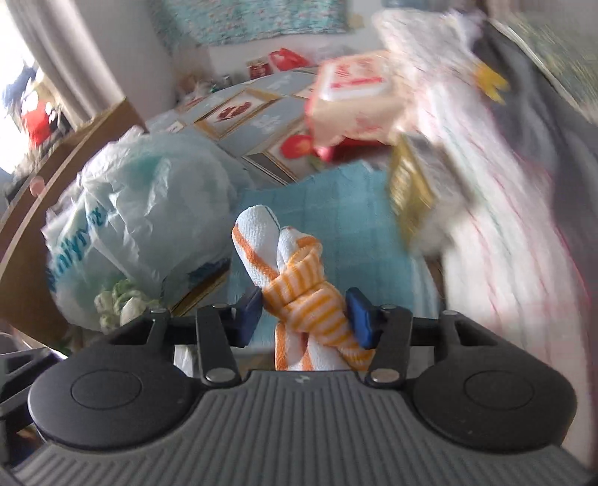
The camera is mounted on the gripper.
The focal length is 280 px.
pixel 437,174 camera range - 0.141 meters.
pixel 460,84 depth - 0.189 meters.
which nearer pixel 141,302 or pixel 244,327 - Pixel 244,327.
